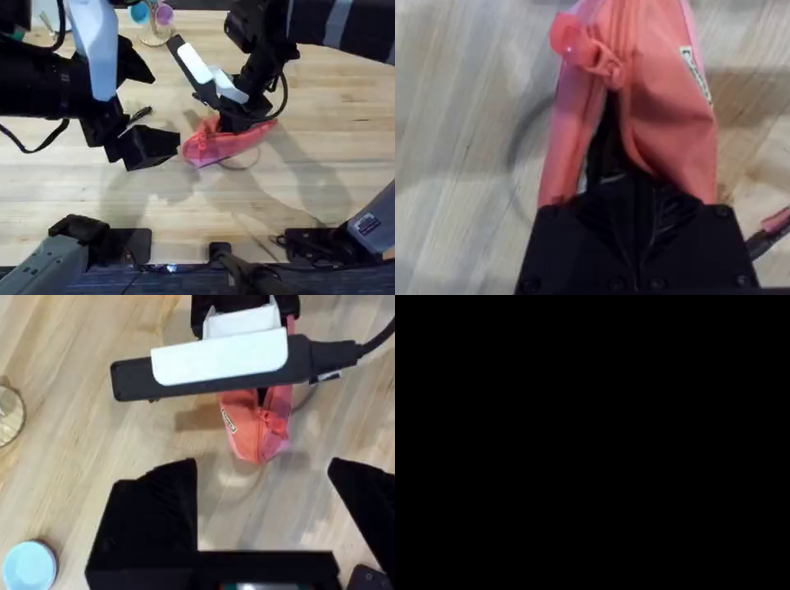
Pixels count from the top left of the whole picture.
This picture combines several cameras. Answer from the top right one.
the pinkish clip @ [571, 39] measured width	17 mm
